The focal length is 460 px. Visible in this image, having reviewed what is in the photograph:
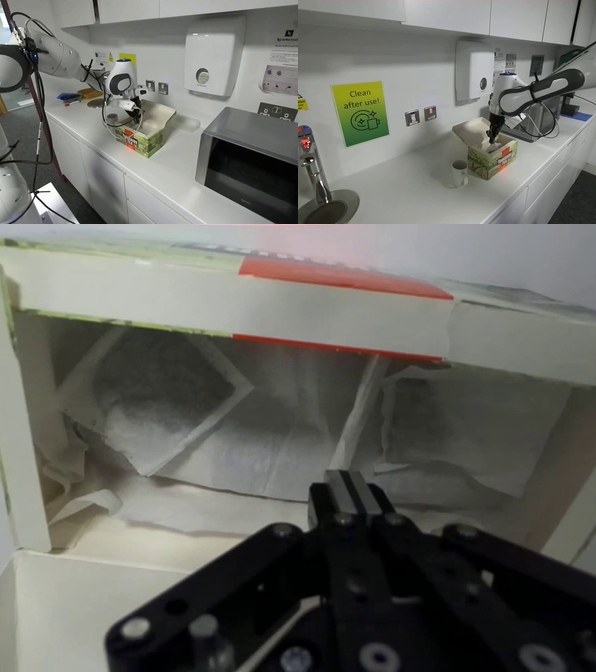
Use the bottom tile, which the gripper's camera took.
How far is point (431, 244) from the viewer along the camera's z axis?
0.838 ft

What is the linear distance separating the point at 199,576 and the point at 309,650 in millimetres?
30

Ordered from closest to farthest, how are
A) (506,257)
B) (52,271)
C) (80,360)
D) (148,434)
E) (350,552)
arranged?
(350,552), (52,271), (80,360), (148,434), (506,257)

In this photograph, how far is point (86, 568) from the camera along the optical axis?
21.3 centimetres

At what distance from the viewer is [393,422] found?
0.789 ft

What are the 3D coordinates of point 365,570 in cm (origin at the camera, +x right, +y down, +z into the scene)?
(1.5, 2.7, 10.1)

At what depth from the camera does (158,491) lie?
25.5cm

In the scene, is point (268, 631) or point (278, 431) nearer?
point (268, 631)

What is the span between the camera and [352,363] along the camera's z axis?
0.226 metres

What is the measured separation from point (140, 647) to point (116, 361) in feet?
0.534

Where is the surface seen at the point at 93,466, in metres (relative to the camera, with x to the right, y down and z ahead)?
(-0.119, 0.011, 0.258)

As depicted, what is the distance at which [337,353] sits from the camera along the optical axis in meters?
0.222

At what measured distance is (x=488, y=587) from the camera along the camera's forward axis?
10.0 centimetres

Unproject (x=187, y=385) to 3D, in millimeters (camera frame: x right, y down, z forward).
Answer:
(-54, -30, 217)

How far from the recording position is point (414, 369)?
0.228 m

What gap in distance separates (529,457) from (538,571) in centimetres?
12.1

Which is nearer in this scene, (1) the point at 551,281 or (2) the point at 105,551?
(2) the point at 105,551

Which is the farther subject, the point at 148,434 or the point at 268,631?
the point at 148,434

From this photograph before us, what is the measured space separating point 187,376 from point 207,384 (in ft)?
0.033

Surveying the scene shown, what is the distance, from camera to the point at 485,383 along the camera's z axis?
222 mm

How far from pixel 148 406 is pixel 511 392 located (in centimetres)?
17.3

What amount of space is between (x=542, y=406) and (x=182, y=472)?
181 mm

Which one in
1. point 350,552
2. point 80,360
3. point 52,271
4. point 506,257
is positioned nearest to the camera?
point 350,552
